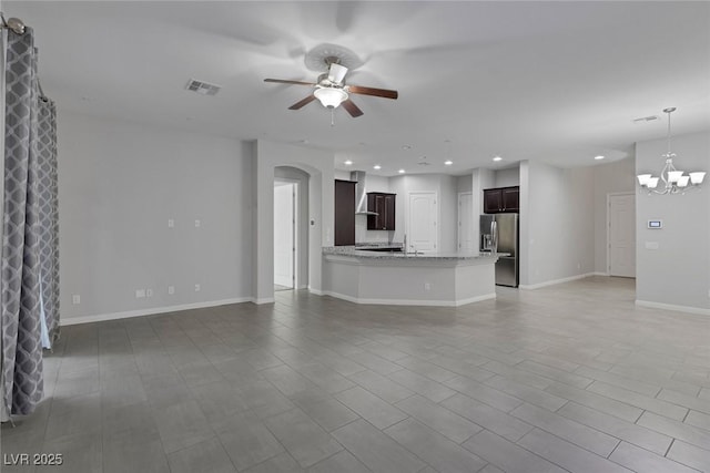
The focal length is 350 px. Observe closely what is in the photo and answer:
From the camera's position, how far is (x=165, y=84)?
3822mm

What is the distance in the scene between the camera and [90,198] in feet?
16.2

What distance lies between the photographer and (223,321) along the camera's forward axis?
5012 millimetres

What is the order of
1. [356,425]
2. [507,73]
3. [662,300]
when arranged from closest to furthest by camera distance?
[356,425]
[507,73]
[662,300]

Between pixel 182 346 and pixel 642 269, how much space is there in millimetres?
7385

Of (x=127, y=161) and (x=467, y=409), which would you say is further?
(x=127, y=161)

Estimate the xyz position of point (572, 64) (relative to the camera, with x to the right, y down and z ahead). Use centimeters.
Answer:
(205, -162, 332)

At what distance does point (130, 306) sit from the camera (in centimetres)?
527

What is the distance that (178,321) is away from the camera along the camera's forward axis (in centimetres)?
502

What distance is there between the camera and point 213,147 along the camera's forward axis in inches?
236

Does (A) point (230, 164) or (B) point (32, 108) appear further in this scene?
(A) point (230, 164)

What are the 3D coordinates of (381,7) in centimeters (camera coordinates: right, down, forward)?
(18, -161, 246)

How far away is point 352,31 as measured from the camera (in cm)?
278

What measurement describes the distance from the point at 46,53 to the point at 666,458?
5.53 m

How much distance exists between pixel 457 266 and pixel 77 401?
523cm

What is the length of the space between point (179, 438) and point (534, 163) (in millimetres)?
8491

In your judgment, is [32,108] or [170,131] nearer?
[32,108]

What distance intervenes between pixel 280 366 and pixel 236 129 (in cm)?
381

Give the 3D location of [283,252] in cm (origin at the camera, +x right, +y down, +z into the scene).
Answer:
(-169, 37, 833)

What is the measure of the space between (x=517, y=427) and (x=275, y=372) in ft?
6.66

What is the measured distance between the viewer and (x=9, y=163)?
237 centimetres

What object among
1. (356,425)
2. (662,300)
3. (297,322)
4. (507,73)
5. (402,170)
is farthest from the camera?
(402,170)

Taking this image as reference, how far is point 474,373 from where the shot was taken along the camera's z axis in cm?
325
